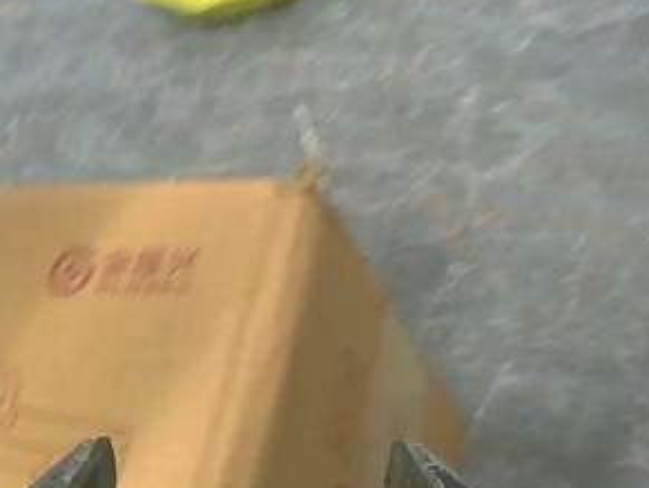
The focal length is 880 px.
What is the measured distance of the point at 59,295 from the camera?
0.24 metres

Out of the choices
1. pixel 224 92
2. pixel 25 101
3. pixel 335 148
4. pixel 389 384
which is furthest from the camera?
pixel 25 101

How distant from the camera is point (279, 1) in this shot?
0.57m

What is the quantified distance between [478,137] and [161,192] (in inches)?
9.70

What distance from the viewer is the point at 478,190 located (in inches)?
17.43

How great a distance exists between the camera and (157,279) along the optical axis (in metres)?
0.23

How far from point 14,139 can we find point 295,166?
0.23m

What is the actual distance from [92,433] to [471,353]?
22.1 cm

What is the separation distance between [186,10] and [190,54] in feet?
0.09

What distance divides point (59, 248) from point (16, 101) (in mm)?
407

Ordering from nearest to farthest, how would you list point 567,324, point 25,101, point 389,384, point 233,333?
point 233,333 < point 389,384 < point 567,324 < point 25,101

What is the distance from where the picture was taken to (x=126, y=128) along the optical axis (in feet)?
1.85

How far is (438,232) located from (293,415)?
23.2cm

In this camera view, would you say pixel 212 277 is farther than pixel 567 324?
No

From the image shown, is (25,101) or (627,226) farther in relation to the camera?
(25,101)

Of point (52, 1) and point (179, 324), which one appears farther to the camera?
point (52, 1)

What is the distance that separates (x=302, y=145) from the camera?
50.0cm

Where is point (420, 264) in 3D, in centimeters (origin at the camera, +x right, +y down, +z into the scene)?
(4.6, 1.1, 43.2)

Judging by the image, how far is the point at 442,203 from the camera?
17.57 inches

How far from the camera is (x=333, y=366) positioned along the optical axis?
24.3cm

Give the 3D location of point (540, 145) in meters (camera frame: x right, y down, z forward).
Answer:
(0.105, -0.047, 0.443)

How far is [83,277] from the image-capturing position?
24.5 centimetres

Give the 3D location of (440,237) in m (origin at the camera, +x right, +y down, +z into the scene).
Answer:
(0.056, -0.002, 0.437)
